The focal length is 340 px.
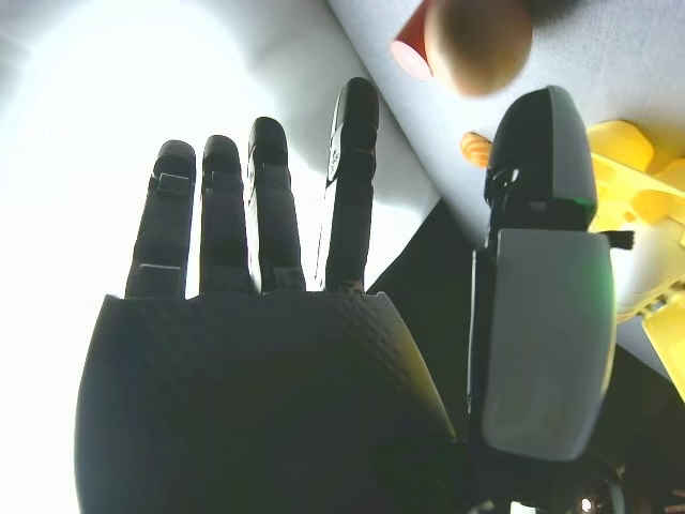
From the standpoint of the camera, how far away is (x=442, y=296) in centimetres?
71.4

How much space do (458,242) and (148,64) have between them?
610 millimetres

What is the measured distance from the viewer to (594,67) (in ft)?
0.48

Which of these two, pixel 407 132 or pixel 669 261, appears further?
pixel 407 132

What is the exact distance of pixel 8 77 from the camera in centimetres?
20.7

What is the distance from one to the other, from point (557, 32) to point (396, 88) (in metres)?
0.18

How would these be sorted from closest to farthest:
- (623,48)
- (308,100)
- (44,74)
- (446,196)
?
(623,48), (44,74), (308,100), (446,196)

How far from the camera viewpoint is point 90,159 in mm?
251

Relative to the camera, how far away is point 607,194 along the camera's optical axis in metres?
0.18

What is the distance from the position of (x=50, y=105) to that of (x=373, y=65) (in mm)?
256

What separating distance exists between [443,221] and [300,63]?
0.44 m

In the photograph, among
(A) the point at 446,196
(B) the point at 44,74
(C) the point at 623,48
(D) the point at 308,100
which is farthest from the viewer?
(A) the point at 446,196

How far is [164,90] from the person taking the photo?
0.25 m

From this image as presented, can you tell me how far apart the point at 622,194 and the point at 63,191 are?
0.37 m

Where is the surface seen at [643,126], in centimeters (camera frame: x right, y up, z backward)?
(14.2, 6.7, -15.4)

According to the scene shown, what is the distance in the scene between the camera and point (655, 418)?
0.58m

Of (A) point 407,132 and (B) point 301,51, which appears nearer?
(B) point 301,51

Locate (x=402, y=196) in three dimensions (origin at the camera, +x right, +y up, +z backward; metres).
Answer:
(0.081, 0.099, -0.480)

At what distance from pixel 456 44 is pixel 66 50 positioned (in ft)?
0.82

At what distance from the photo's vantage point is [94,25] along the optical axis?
0.21m

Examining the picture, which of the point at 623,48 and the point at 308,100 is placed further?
the point at 308,100

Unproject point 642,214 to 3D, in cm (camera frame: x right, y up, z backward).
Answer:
(15.5, 2.7, -17.1)

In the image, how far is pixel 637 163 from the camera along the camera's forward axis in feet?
0.51
